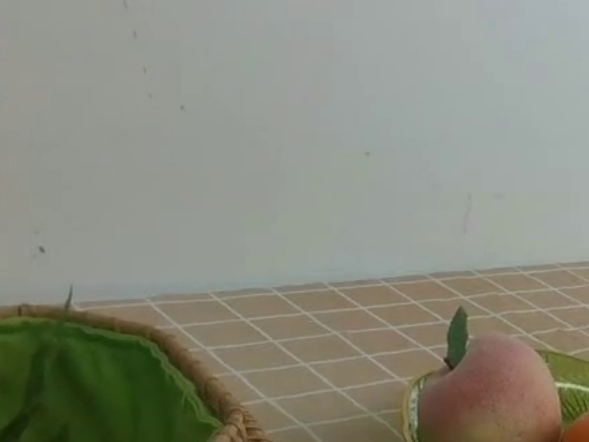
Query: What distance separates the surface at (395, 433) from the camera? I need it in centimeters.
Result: 71.3 centimeters.
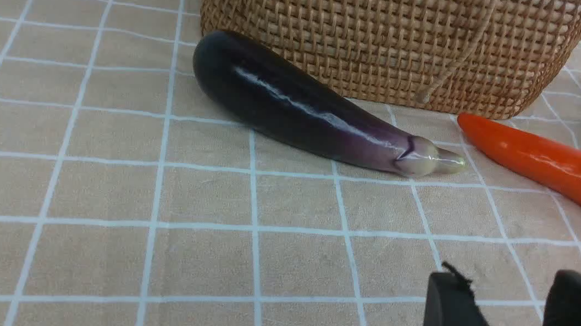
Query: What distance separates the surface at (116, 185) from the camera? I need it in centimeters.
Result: 25.1 centimeters.
